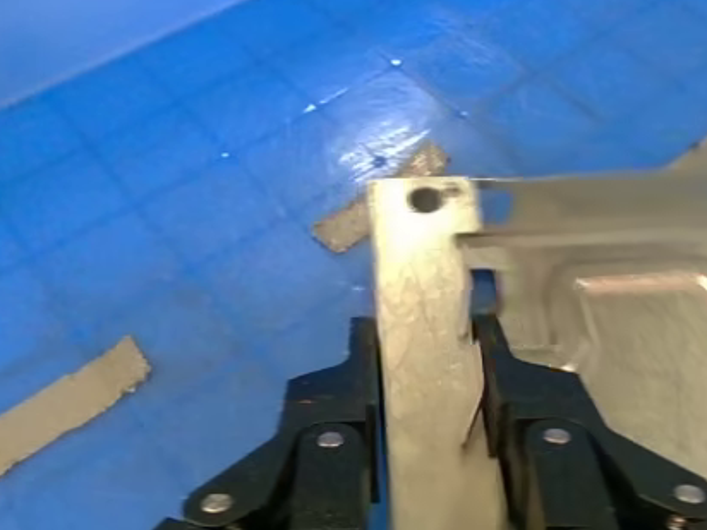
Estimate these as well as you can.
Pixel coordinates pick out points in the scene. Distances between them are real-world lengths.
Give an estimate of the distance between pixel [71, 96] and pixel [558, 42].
about 21.3 cm
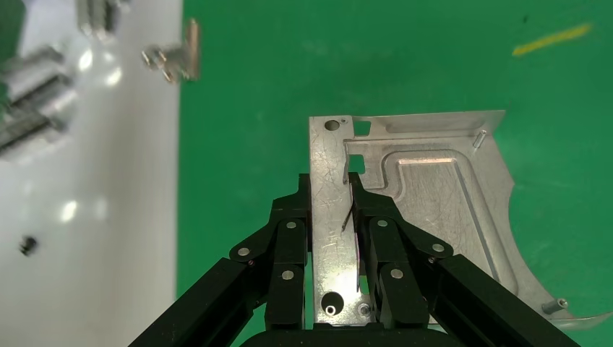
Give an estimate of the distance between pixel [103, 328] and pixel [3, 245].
about 20.1 cm
